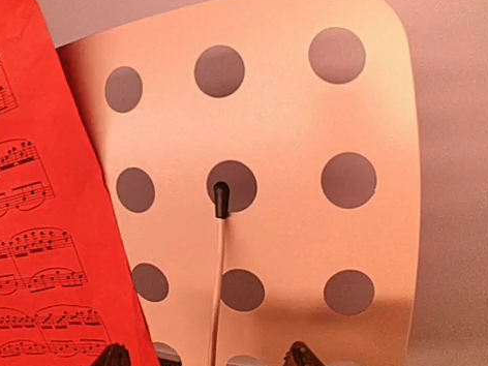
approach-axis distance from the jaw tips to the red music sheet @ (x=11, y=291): 6.9 cm.
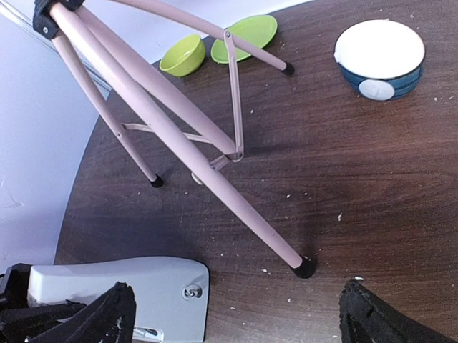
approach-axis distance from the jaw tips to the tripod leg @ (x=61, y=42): 10.9 cm.
